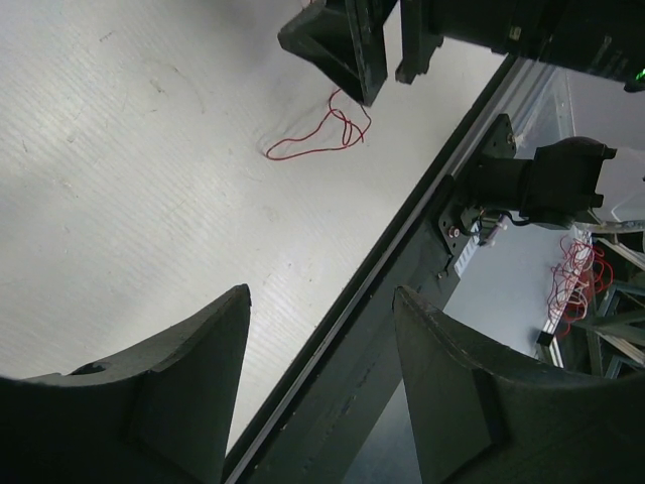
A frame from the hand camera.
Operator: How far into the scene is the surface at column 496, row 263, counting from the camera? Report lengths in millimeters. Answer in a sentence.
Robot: The camera is separated from the surface at column 496, row 263 by 597 millimeters.
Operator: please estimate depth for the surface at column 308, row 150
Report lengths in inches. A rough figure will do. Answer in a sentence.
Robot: The surface at column 308, row 150 has a depth from the camera of 13 inches.
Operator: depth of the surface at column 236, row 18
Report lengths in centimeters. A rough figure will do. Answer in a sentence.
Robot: The distance from the camera to the surface at column 236, row 18 is 26 centimeters.
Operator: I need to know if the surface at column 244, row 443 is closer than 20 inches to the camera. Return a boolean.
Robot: true
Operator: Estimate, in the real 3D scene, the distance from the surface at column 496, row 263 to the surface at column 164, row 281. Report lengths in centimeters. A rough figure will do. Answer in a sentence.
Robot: As the crow flies, the surface at column 496, row 263 to the surface at column 164, row 281 is 50 centimeters.
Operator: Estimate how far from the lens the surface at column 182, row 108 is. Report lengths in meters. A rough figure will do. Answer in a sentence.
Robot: Relative to the camera, the surface at column 182, row 108 sits at a depth of 0.25 meters.
